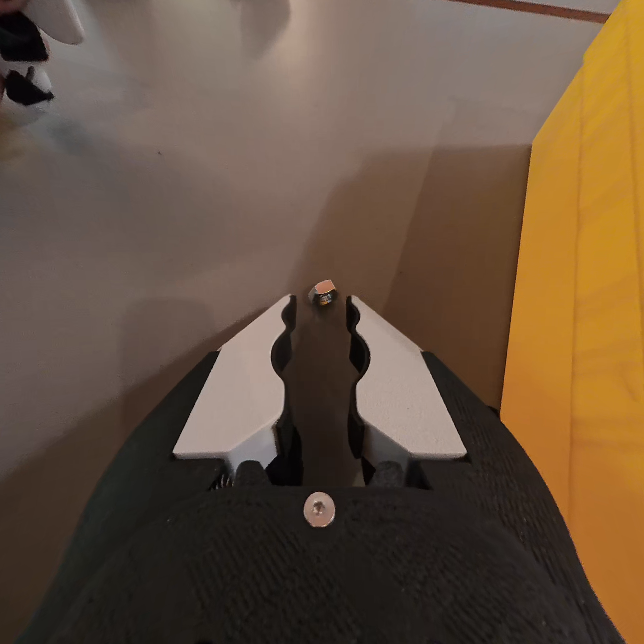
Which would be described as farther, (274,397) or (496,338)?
(496,338)

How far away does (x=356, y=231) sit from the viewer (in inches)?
7.20

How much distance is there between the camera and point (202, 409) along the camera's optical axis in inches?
2.93

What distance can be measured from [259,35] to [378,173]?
8.00 inches

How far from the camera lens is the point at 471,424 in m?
0.070

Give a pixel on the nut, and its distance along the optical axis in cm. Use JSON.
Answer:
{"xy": [322, 294], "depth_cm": 14.8}

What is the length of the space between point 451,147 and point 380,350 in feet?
0.665

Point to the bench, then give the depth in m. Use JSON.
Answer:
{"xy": [174, 209], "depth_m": 0.188}

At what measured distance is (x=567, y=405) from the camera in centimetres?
9.7

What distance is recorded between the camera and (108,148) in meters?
0.206

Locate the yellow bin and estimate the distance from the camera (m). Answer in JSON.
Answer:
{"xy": [575, 313], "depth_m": 0.107}

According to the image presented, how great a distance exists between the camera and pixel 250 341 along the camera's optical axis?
0.328ft

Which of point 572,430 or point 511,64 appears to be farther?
point 511,64

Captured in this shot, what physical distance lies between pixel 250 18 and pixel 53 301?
0.321m

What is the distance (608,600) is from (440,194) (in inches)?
8.10

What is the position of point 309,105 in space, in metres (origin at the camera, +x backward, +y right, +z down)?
(-0.226, -0.010, -0.181)

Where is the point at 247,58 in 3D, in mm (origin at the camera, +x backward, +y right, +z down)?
(-246, -68, -240)

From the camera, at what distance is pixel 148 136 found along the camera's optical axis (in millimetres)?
211

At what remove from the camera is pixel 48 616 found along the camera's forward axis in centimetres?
4.1

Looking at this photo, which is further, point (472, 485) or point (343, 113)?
point (343, 113)
